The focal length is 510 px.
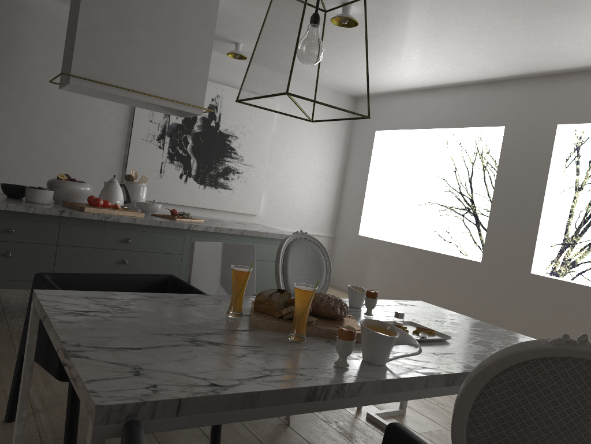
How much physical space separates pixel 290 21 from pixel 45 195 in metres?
2.21

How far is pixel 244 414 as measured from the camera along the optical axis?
1.06 metres

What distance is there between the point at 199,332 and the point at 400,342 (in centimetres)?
56

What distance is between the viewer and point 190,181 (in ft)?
17.5

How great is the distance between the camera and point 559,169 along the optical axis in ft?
14.3

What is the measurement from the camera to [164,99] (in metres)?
3.47

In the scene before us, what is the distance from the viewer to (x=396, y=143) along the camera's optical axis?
637cm

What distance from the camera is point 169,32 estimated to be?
138 inches

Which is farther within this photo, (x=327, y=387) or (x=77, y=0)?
(x=77, y=0)

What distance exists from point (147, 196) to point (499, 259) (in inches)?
134

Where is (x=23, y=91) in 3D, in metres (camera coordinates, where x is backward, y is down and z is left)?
(-4.45, -1.13, 2.36)

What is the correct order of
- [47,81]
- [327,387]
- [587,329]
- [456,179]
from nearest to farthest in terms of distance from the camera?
[327,387], [587,329], [47,81], [456,179]

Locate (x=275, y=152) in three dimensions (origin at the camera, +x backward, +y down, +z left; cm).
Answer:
(-591, -80, 23)

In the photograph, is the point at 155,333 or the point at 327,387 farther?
the point at 155,333

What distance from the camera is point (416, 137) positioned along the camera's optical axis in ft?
20.0

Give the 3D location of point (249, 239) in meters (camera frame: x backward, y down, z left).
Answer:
(-3.72, 0.12, 0.34)

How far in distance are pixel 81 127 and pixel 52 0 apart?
110cm

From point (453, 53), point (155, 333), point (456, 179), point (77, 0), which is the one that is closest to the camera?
point (155, 333)

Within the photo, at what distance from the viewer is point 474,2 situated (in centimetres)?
319

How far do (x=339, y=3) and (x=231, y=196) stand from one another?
2619 millimetres

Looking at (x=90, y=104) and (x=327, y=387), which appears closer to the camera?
(x=327, y=387)

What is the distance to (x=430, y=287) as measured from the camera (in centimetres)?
517

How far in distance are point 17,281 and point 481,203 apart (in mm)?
4242
